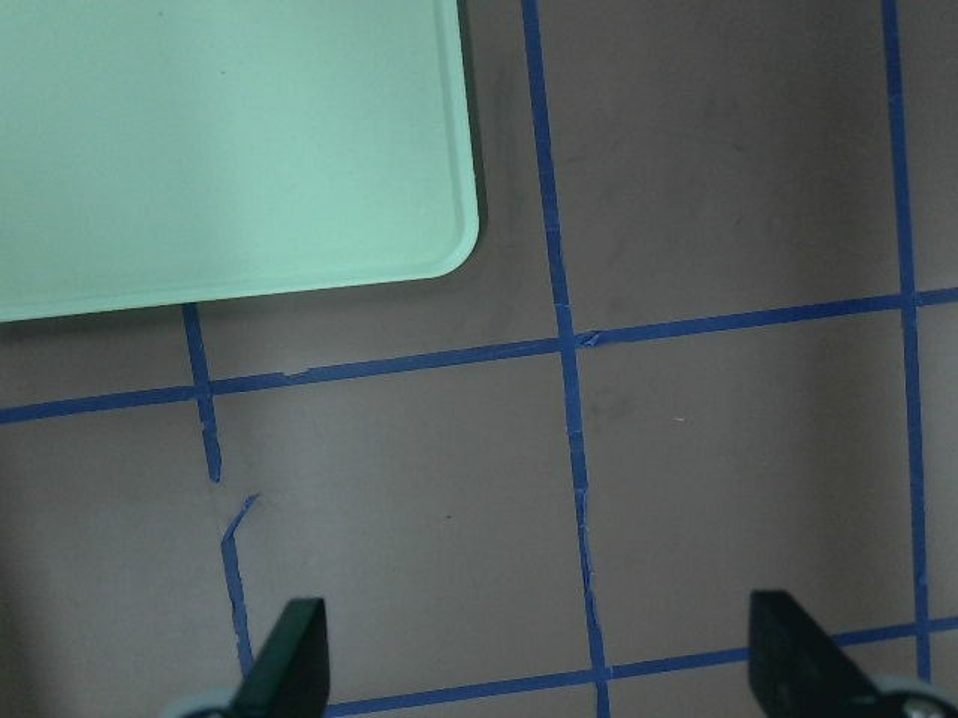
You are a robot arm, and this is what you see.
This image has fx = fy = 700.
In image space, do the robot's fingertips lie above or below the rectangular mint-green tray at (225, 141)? below
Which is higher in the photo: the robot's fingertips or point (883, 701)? the robot's fingertips
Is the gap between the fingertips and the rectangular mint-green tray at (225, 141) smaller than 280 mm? no
